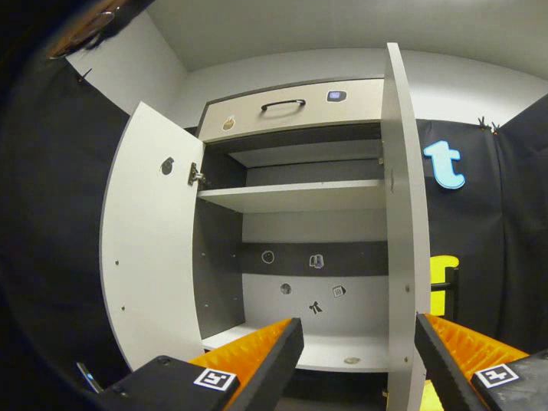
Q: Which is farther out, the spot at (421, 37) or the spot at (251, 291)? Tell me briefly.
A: The spot at (421, 37).
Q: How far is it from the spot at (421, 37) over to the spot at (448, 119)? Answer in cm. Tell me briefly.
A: It's about 108.0 centimetres.
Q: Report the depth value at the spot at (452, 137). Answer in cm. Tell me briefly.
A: Somewhere near 100.6 centimetres.
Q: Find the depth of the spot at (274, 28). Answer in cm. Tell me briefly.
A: 156.9 centimetres.
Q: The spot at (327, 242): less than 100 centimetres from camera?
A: Yes.
